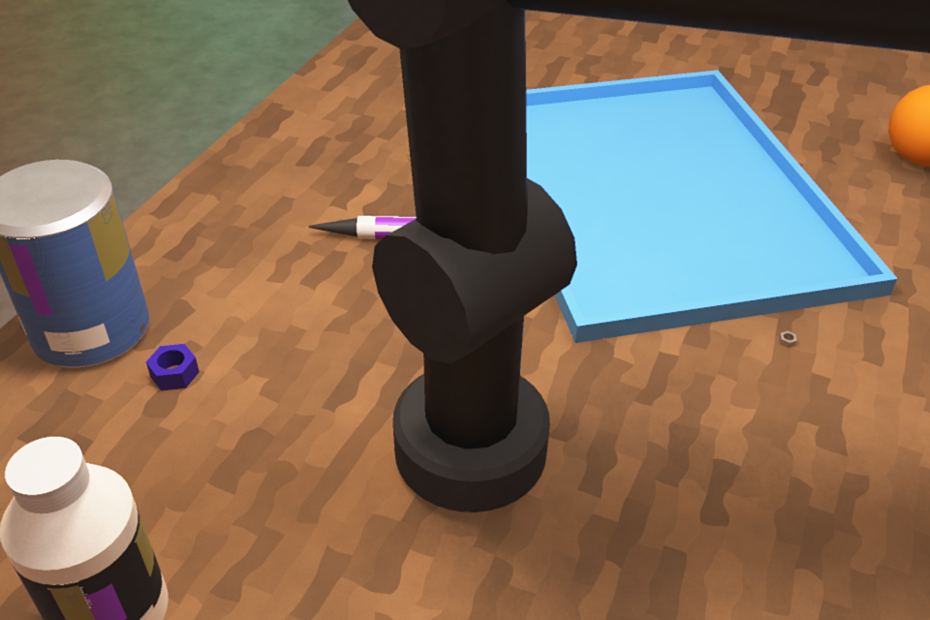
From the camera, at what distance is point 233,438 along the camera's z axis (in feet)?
1.79

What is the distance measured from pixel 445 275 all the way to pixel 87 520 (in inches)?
7.17

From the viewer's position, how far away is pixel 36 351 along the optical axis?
583mm

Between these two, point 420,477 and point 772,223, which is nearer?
point 420,477

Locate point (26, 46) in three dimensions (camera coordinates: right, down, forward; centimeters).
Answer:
(-104.2, -62.7, 223.6)

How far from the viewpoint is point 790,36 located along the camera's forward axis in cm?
35.4

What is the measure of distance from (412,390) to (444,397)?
2.13 inches

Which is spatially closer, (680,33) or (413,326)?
(413,326)

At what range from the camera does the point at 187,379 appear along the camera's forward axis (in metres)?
0.57

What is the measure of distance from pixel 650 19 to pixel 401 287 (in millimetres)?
161

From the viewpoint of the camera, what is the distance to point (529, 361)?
23.41 inches

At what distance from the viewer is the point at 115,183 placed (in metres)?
1.82

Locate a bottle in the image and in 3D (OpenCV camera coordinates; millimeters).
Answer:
(78,538), at (-161, 95, 393)

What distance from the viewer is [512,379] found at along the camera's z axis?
0.48 metres

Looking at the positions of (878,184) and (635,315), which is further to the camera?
(878,184)

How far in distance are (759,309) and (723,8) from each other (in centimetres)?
32.2

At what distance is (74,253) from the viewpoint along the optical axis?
20.81 inches

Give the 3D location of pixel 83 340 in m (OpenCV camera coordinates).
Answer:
(-0.230, 0.018, 0.568)

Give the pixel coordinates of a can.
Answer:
(69, 263)
